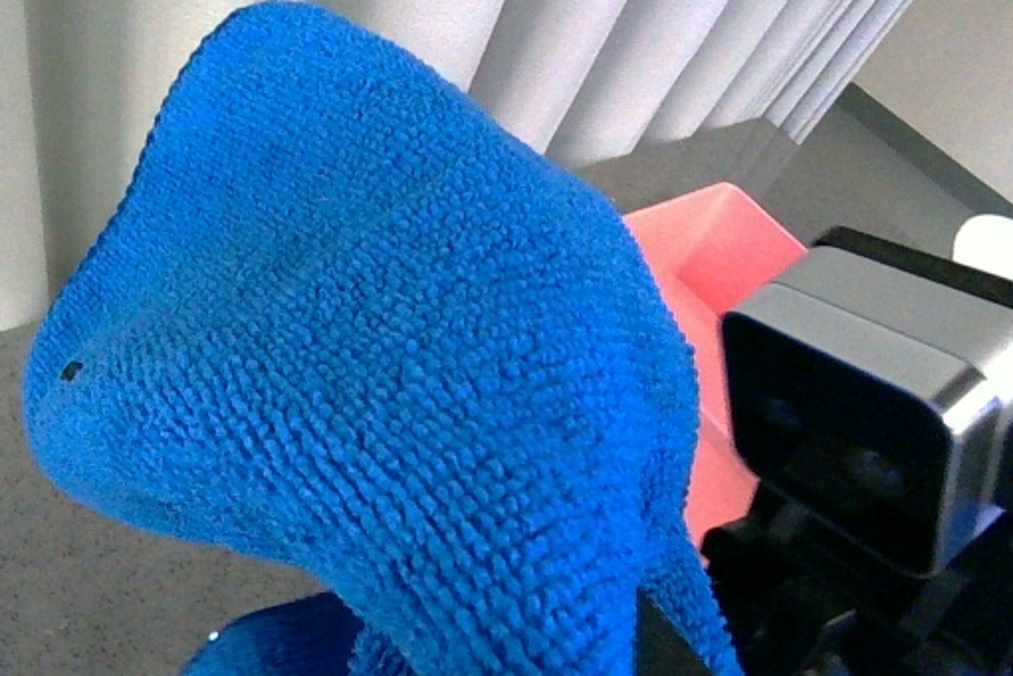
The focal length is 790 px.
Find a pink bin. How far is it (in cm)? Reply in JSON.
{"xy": [714, 246], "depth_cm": 72.1}
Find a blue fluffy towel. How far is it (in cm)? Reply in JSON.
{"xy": [357, 345], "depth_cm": 8.3}
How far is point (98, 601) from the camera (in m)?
0.407
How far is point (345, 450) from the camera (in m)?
0.074
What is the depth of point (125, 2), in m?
0.399
